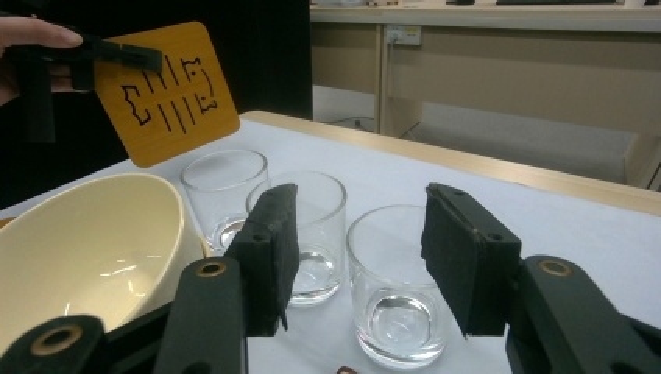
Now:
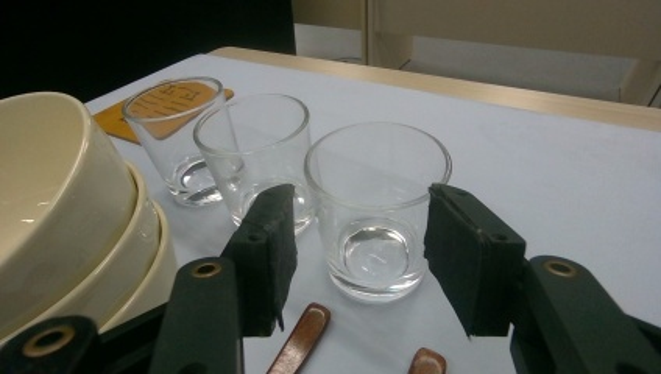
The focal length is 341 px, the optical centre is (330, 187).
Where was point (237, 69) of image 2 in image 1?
[267, 134]
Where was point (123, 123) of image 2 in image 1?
hidden
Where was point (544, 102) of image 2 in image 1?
[551, 179]
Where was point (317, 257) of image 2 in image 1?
[345, 322]
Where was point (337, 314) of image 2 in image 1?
out of view
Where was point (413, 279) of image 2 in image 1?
[435, 350]
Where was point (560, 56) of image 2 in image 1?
[564, 126]
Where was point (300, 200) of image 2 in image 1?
[328, 264]
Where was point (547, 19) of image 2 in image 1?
[550, 94]
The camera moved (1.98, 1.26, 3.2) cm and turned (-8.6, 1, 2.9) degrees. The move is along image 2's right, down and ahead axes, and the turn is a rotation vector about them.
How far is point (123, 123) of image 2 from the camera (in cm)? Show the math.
Same point in image 1: hidden, so can't triangulate
Depth: about 40.6 cm
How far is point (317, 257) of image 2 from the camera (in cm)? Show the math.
Same point in image 1: (345, 322)
Lens distortion: small
With the camera's turn undone = (345, 322) rotated by (8.6, -1, -2.9) degrees = (344, 265)
Shift in x = 344 - 317 = 27 px
Pixels from centre = 344 - 330 = 14 px
Depth = (focal length * move right - pixels from centre * move ahead) / shift = (341 * 1.98 - 14 * 3.2) / 27 = (675.18 - 44.8) / 27 = 630.38 / 27 = 23.3 cm
